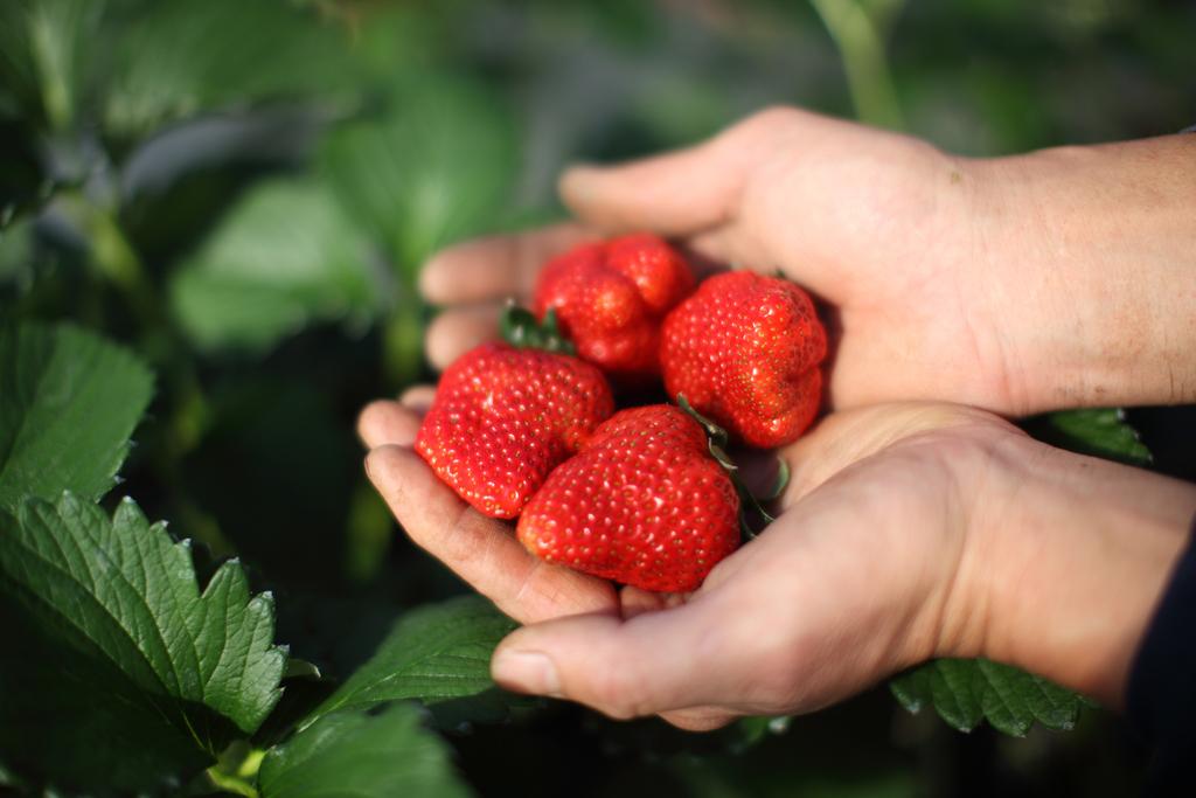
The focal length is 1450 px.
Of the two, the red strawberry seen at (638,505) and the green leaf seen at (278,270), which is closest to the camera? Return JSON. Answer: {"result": "red strawberry"}
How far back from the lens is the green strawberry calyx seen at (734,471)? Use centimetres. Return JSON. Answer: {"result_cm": 36.2}
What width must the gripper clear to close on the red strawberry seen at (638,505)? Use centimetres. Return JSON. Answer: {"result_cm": 5.2}
